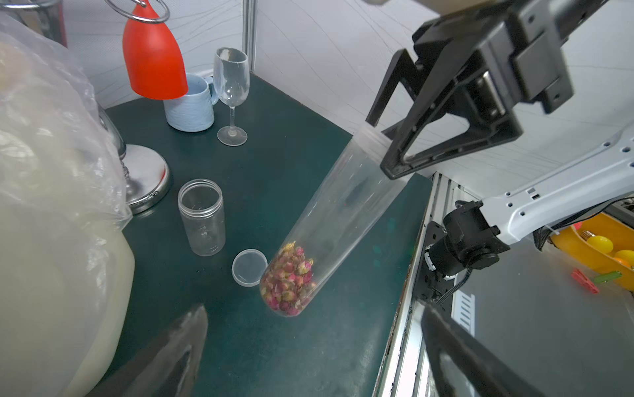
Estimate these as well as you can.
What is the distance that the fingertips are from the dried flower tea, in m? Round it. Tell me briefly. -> 0.12 m from the fingertips.
